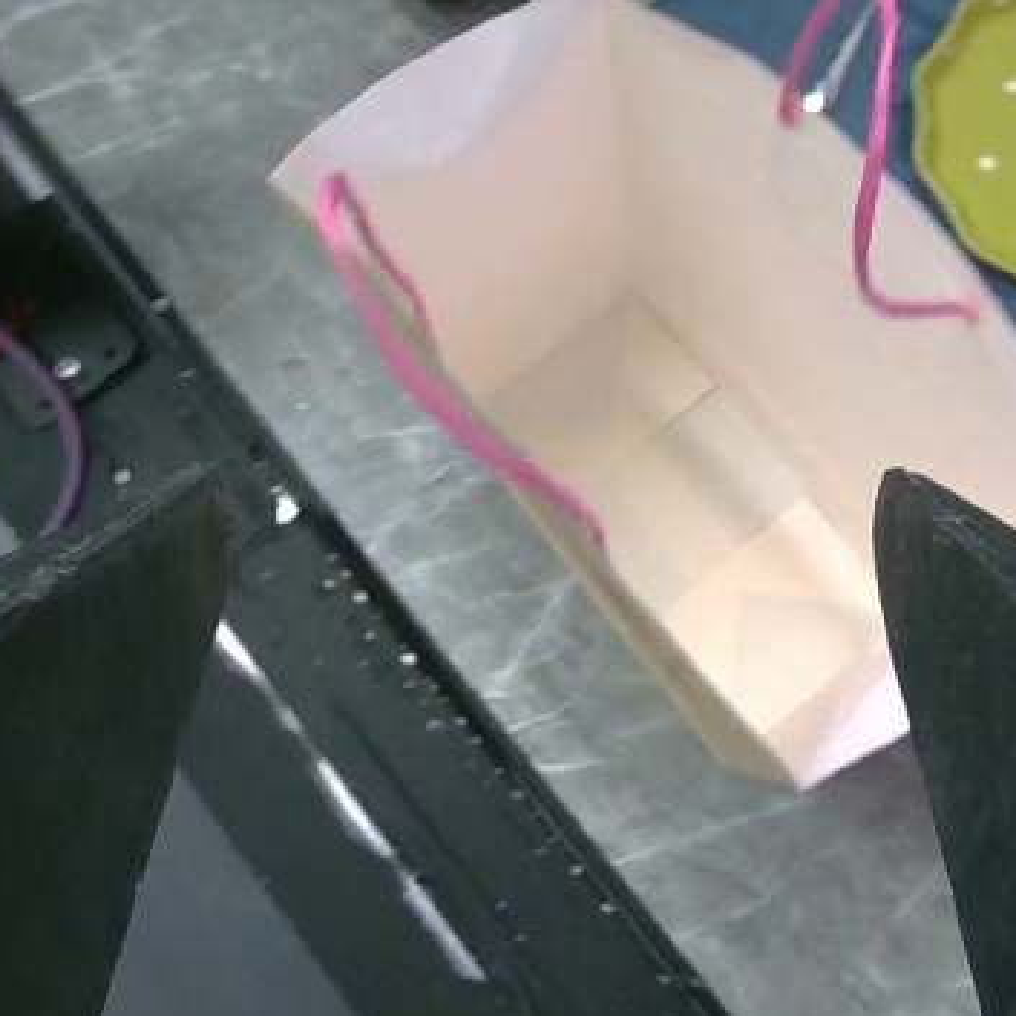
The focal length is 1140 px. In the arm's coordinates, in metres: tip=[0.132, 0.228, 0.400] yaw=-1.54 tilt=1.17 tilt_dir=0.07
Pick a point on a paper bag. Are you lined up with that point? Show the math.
Paper bag: at (510, 223)
Where the gripper would land if lowered vertically: (668, 643)
Gap right in the image ≈ -0.047 m
Gap up in the image ≈ 0.141 m
Image right, in the arm's axes = (cos(yaw), sin(yaw)) = (cos(-1.54), sin(-1.54)) = (0.031, -1.000)
Image up, in the arm's axes = (-sin(yaw), cos(yaw)) = (1.000, 0.031)
Move = gap right · image right + gap up · image up = -0.047 · (0.031, -1.000) + 0.141 · (1.000, 0.031) = (0.140, 0.051) m
Target = tip + move = (0.132, 0.228) + (0.140, 0.051) = (0.272, 0.279) m
Distance to move = √(0.140² + 0.051²) = 0.149 m
Lined up (within 0.02 m)? 0.149 ≥ 0.02, so no
